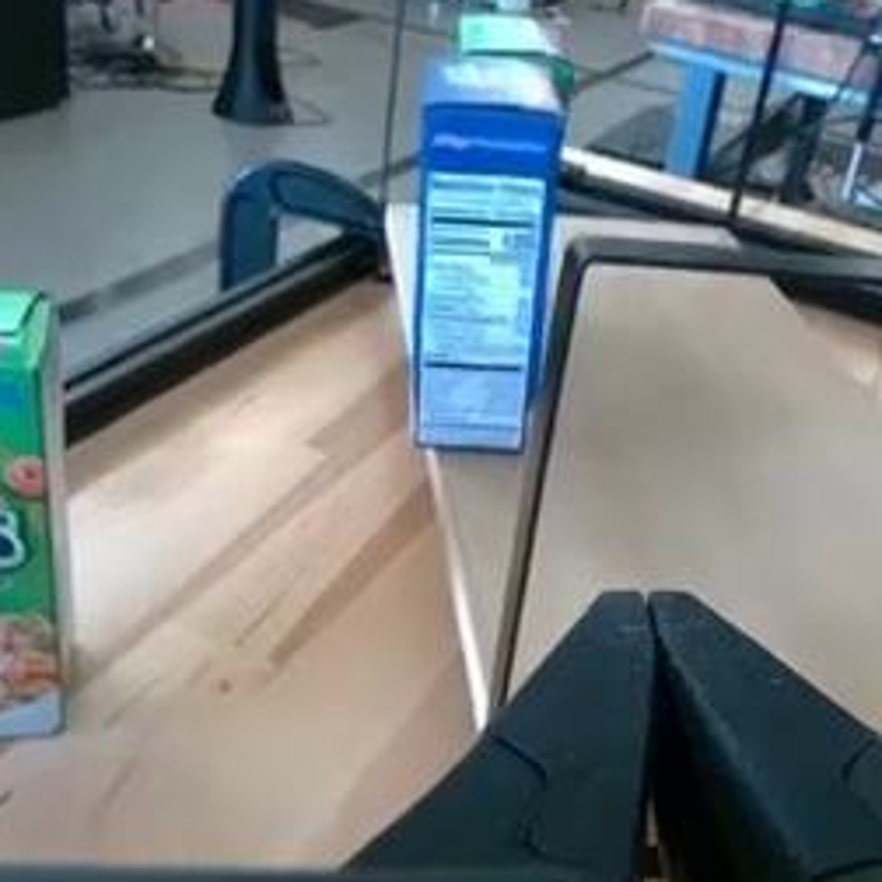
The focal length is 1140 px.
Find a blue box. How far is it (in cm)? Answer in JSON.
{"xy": [488, 253], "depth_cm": 37.1}
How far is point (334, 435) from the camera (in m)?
0.488
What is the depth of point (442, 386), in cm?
39.4
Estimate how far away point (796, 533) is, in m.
0.392
